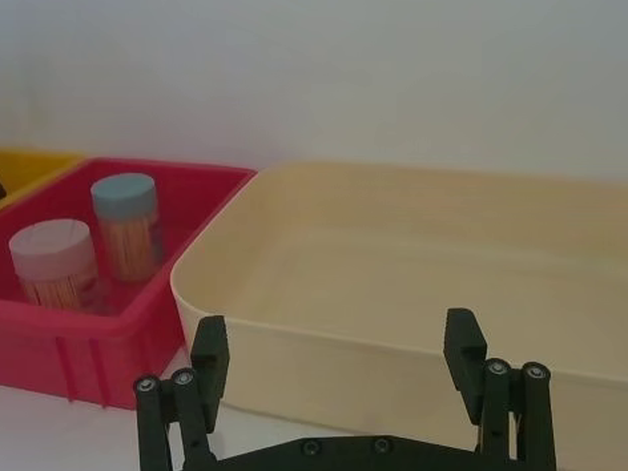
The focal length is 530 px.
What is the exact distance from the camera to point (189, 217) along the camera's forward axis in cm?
52.9

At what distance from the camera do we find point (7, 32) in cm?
53.9

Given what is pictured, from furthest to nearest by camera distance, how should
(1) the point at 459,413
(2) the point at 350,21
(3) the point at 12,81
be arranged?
(3) the point at 12,81 > (2) the point at 350,21 > (1) the point at 459,413

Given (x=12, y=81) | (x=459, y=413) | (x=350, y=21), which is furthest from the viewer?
(x=12, y=81)

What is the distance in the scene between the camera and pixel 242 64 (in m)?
0.495

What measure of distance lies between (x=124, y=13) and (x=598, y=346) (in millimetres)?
507

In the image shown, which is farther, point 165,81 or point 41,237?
point 165,81

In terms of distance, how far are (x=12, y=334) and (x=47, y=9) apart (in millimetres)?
366

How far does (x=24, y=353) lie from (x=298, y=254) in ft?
0.771

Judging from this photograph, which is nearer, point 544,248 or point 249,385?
point 249,385

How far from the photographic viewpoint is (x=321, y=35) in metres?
0.461

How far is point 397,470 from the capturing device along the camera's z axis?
112 millimetres

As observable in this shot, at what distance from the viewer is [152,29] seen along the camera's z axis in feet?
1.648

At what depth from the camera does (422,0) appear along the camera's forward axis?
423 mm

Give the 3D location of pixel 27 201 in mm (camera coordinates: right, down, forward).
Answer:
(-240, -29, 434)

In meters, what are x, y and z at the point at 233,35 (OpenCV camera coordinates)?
(-0.076, -0.189, 0.483)

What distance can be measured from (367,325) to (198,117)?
282 mm

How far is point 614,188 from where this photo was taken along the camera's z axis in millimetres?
438

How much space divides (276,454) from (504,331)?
12.45 inches

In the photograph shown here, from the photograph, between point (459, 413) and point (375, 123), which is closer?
point (459, 413)

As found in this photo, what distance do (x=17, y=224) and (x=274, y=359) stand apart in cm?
27.3

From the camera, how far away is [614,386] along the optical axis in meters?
0.246

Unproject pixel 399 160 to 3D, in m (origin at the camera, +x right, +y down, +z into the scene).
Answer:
(0.081, -0.072, 0.494)
